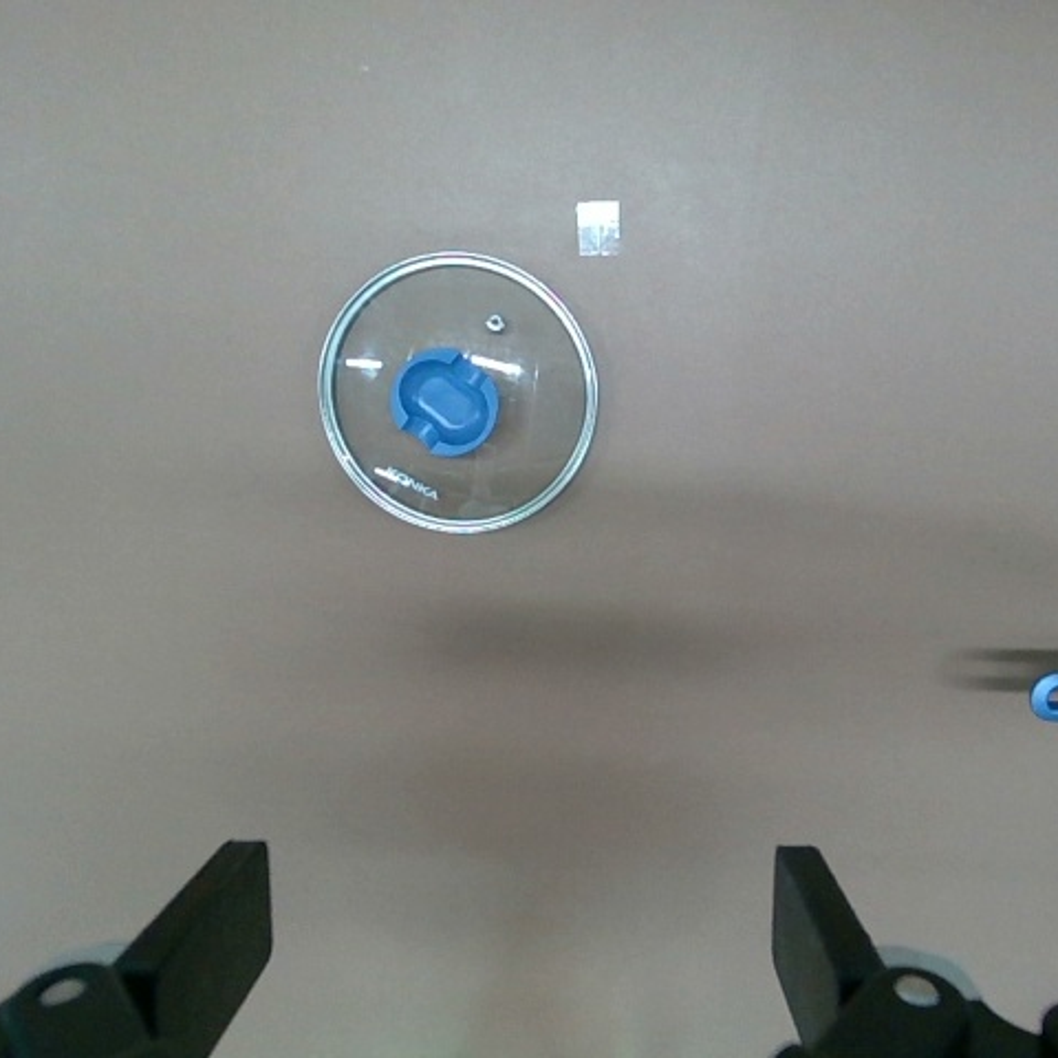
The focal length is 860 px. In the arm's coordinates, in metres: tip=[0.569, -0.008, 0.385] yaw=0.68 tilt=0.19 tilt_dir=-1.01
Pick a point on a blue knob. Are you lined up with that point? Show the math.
Blue knob: at (459, 391)
Spot straight below the gripper: (577, 468)
Offset right in the picture: about -0.064 m
Offset up in the picture: about 0.054 m
Picture right, in the arm's axes = (cos(yaw), sin(yaw)) = (cos(0.68), sin(0.68)) = (0.778, 0.629)
Picture up, in the arm's axes = (-sin(yaw), cos(yaw)) = (-0.629, 0.778)
Move = offset right * picture right + offset up * picture up = -0.064 * (0.778, 0.629) + 0.054 * (-0.629, 0.778) = (-0.084, 0.002) m
Goal = tip + move = (0.569, -0.008) + (-0.084, 0.002) = (0.485, -0.006) m
Length of the move = sqrt((-0.084)^2 + 0.002^2) = 0.084 m
Lined up (within 0.02 m)? 0.084 >= 0.02, so no
